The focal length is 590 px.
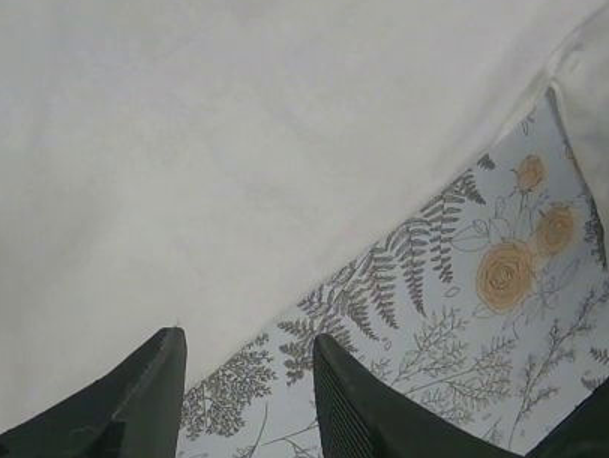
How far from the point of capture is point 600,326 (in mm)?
377

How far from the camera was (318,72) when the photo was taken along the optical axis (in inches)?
10.60

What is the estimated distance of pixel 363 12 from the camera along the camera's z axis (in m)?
0.275

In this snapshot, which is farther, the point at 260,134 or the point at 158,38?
the point at 260,134

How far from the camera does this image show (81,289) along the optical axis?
0.773ft

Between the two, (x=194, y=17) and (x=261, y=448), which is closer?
(x=194, y=17)

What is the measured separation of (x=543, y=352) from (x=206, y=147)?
0.783 ft

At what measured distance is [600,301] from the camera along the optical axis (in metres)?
0.373

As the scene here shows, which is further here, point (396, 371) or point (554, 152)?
point (554, 152)

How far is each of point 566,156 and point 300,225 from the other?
0.541 feet

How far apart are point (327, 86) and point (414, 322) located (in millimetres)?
129

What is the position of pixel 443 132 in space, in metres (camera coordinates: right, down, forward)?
(0.068, -0.047, 0.304)

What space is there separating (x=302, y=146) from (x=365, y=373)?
173 mm

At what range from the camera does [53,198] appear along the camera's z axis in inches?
8.90

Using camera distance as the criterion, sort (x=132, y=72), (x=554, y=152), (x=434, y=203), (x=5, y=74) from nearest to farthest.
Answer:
(x=5, y=74)
(x=132, y=72)
(x=434, y=203)
(x=554, y=152)

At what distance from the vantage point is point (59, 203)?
0.227 metres

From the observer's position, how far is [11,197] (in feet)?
0.718

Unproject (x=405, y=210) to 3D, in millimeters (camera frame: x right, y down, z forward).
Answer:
(50, -9, 301)

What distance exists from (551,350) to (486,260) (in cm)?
8.1

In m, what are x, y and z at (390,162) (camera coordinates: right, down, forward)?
(0.041, -0.031, 0.293)

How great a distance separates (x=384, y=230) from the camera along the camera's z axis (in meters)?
0.297

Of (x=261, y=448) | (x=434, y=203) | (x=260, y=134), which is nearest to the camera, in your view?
(x=260, y=134)

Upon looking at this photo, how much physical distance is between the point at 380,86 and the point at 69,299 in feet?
0.557
